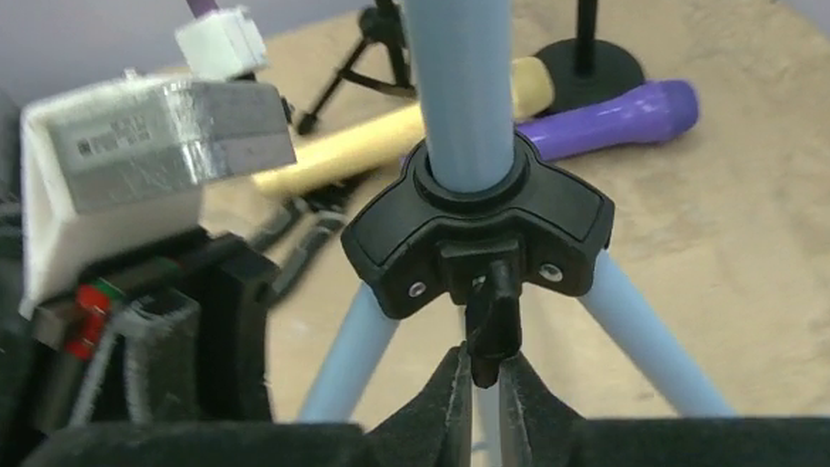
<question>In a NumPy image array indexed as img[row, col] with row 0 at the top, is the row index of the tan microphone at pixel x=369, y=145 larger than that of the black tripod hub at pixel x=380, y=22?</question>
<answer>Yes.</answer>
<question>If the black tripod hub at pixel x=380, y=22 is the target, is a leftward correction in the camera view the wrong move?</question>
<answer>No.</answer>
